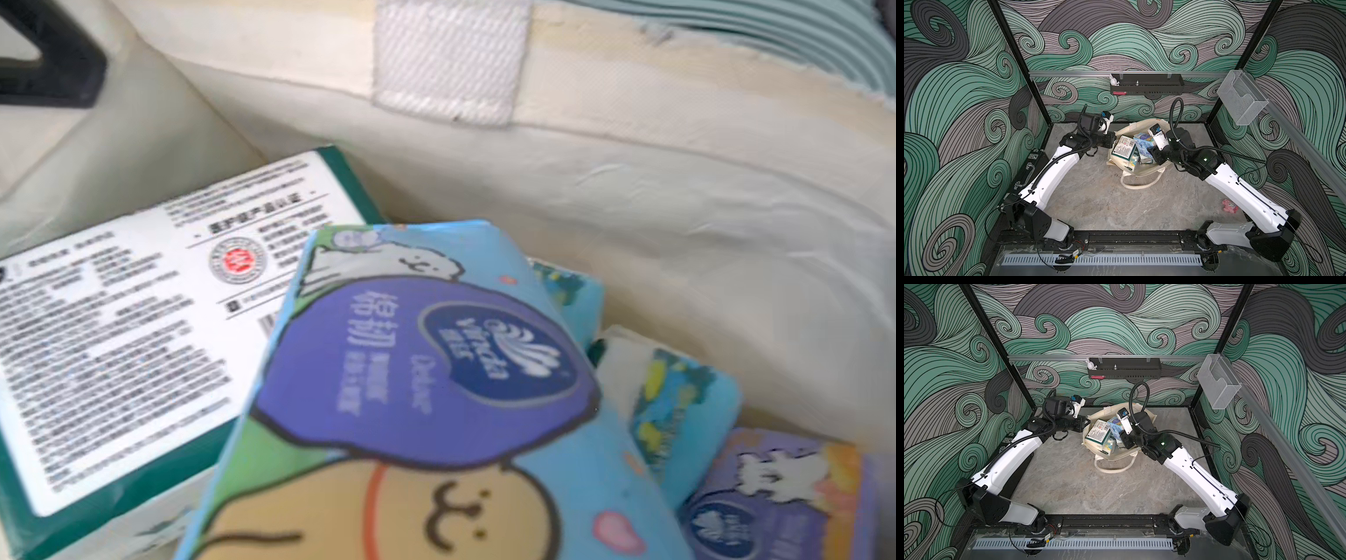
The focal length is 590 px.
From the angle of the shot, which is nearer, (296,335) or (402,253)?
(296,335)

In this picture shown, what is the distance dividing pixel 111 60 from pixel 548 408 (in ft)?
0.531

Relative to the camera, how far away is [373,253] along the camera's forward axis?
122mm

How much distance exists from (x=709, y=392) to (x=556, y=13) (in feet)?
0.403

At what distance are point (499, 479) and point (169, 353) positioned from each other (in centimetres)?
12.3

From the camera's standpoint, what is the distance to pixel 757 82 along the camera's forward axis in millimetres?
141

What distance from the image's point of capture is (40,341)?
158 millimetres

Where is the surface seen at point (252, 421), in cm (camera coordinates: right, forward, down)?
(-2.6, 7.7, 1.8)

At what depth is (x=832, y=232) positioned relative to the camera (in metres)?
0.154

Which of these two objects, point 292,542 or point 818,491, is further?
point 818,491

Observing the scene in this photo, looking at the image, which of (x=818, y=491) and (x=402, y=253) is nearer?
(x=402, y=253)

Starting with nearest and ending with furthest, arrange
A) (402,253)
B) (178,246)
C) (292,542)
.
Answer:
(292,542)
(402,253)
(178,246)

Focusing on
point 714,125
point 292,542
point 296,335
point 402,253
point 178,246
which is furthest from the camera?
point 178,246

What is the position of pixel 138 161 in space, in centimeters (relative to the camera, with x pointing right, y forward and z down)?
(-10.0, 19.2, -3.5)

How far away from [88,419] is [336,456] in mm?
113

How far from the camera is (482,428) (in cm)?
7.9

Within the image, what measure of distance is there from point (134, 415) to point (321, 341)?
89 mm

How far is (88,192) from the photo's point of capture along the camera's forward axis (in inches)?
7.27

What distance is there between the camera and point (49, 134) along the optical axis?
0.172 meters

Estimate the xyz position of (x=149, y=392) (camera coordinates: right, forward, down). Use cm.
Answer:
(-8.2, 15.5, 2.9)

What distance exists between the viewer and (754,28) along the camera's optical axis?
49.7cm

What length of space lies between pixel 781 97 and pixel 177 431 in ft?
0.539

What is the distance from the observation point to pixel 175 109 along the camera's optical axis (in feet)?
0.632
